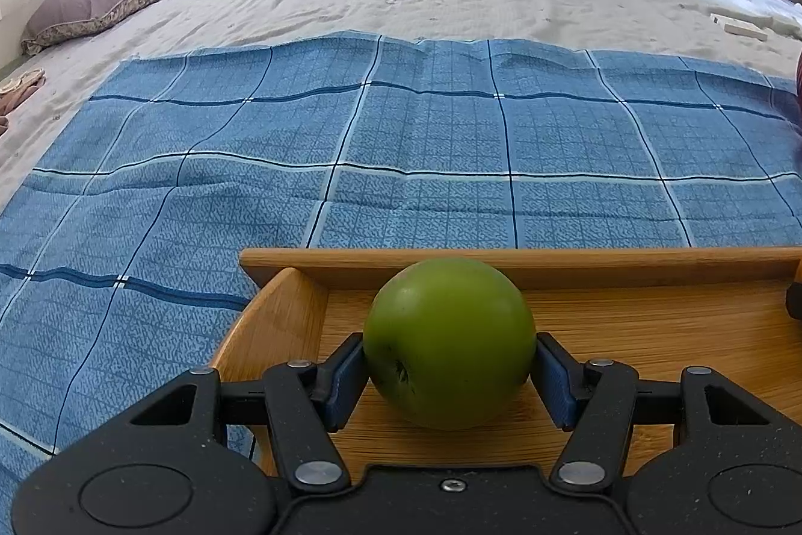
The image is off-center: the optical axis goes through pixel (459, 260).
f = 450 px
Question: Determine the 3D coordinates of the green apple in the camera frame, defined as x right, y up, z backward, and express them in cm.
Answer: (-0.1, -2.9, -12.1)

